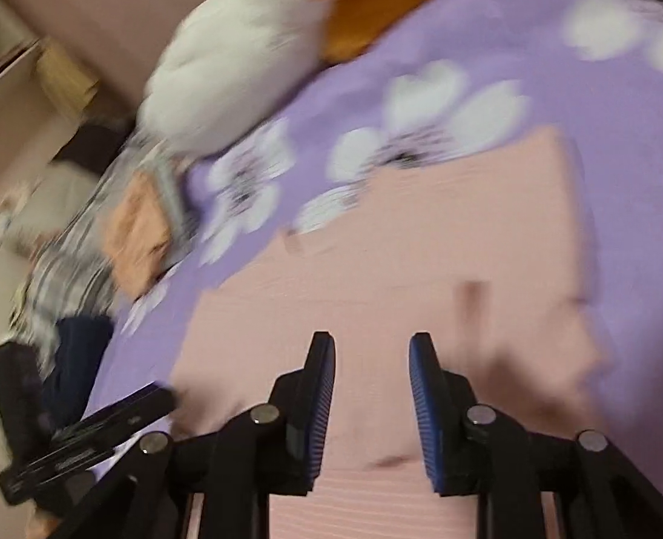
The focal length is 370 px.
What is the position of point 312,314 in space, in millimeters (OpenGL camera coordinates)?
(-14, -33, -275)

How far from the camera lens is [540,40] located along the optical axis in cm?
24.6

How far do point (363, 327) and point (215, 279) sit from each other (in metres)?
0.297

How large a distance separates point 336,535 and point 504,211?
19.9 cm

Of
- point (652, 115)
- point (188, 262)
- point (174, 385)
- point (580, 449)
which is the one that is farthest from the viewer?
point (188, 262)

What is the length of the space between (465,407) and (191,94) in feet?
1.731

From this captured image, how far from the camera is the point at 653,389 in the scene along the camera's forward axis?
0.099 metres

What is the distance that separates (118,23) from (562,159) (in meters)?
1.725

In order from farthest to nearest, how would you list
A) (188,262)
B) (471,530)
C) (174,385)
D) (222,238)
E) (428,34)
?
(188,262), (222,238), (174,385), (428,34), (471,530)

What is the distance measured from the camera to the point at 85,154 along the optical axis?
1315mm

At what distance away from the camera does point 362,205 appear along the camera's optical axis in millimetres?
316

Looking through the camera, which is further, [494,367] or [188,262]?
[188,262]

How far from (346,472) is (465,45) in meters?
0.361

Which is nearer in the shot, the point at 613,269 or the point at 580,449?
the point at 580,449

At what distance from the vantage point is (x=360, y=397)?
7.85 inches

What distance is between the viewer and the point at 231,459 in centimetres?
6.9

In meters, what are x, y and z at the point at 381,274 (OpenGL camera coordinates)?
(0.032, -0.003, -0.243)

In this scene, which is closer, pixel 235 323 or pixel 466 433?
pixel 466 433

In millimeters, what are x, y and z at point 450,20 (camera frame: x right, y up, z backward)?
(109, 240, -287)

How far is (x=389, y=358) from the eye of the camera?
0.655 feet

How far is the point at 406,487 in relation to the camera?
0.494 ft

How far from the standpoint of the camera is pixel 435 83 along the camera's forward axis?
32.3 centimetres

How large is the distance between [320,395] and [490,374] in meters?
0.091
